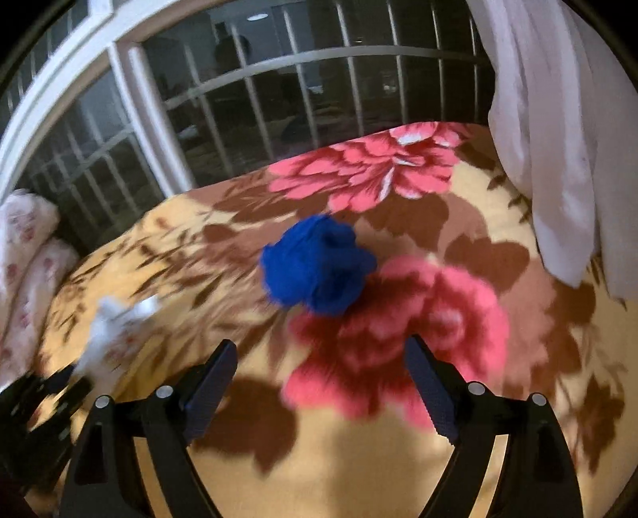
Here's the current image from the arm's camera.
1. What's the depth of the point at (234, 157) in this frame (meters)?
~0.508 meters
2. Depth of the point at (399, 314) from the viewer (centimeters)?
~20.4 centimeters
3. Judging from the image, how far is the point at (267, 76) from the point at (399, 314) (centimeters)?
~51.4 centimeters
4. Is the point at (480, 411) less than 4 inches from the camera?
yes
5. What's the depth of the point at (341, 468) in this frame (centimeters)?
~13.7 centimeters
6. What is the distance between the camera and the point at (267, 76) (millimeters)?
~375 millimeters
